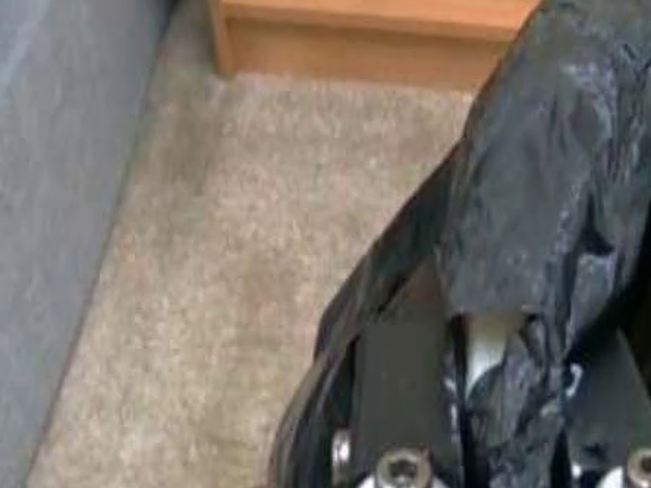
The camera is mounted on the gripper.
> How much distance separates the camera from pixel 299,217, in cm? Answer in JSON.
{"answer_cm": 64.9}
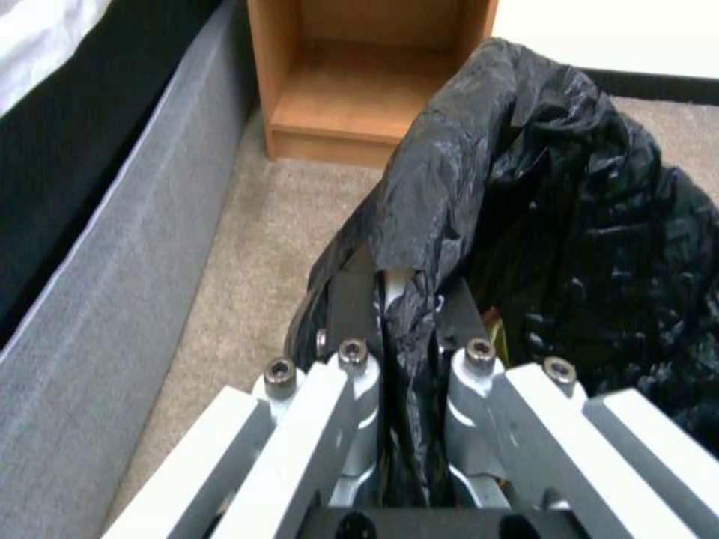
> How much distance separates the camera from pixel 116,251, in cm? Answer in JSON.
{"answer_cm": 38.6}
